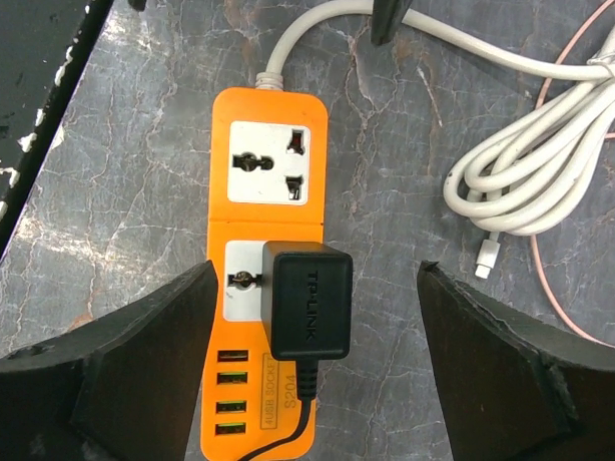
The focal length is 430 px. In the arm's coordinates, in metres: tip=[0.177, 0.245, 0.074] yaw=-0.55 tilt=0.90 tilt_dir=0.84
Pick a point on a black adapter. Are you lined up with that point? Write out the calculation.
Black adapter: pixel (306, 270)
Going straight down, the gripper lands at: (316, 270)
Gap right in the image ~ -0.006 m
Gap up in the image ~ 0.002 m
Image right, in the arm's axes = (cos(yaw), sin(yaw)) = (cos(-0.55), sin(-0.55)) = (0.853, -0.523)
Image up, in the arm's axes = (-sin(yaw), cos(yaw)) = (0.523, 0.853)
Move = gap right * image right + gap up * image up = -0.006 * (0.853, -0.523) + 0.002 * (0.523, 0.853) = (-0.004, 0.005) m
Goal = tip + move = (0.177, 0.245) + (-0.004, 0.005) = (0.173, 0.250) m
Length of the move = sqrt((-0.004)**2 + 0.005**2) = 0.006 m
Lined up (within 0.02 m)? 0.006 < 0.02, so yes
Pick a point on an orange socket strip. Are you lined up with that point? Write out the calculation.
Orange socket strip: pixel (250, 405)
Going straight down, the gripper lands at: (316, 270)
Gap right in the image ~ -0.020 m
Gap up in the image ~ -0.061 m
Image right, in the arm's axes = (cos(yaw), sin(yaw)) = (cos(-0.55), sin(-0.55)) = (0.853, -0.523)
Image up, in the arm's axes = (-sin(yaw), cos(yaw)) = (0.523, 0.853)
Move = gap right * image right + gap up * image up = -0.020 * (0.853, -0.523) + (-0.061) * (0.523, 0.853) = (-0.049, -0.042) m
Goal = tip + move = (0.177, 0.245) + (-0.049, -0.042) = (0.128, 0.203) m
Length of the move = sqrt((-0.049)**2 + (-0.042)**2) = 0.065 m
Lined up (within 0.02 m)? 0.065 >= 0.02, so no
